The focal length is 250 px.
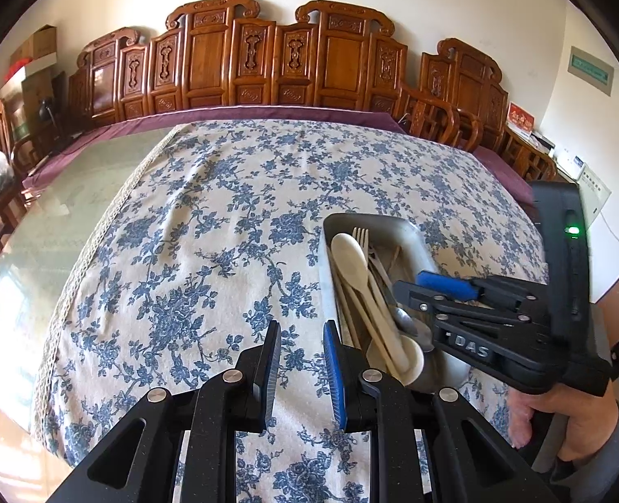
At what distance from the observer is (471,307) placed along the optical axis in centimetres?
13.2

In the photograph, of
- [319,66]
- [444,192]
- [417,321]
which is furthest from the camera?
[319,66]

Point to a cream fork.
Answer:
[361,236]

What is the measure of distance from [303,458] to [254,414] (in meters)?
0.16

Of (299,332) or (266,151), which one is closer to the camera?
(299,332)

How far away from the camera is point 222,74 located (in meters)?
1.02

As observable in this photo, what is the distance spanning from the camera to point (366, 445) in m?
0.17

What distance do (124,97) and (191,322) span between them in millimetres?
1561

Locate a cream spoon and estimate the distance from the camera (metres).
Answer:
(347, 252), 0.267 metres

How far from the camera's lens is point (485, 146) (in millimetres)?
1277

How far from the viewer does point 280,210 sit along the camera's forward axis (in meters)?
0.37

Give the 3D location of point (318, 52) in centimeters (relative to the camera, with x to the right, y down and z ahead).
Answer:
(5.3, -103.1, 100.0)

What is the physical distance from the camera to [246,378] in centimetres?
7.5

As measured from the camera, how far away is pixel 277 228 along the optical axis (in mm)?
342

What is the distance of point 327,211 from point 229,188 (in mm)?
166

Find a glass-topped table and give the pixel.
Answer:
(58,208)

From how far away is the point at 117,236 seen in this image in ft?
0.99

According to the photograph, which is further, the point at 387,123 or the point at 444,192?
the point at 387,123

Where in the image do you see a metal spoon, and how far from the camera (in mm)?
[406, 319], 230 mm

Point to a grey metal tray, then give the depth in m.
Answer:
(387, 223), 0.306 m

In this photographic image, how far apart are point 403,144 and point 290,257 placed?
53.8 centimetres

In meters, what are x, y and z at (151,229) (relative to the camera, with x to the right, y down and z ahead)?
(-0.234, -0.036, 0.320)

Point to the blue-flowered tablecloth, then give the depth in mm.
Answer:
(230,241), 317 mm
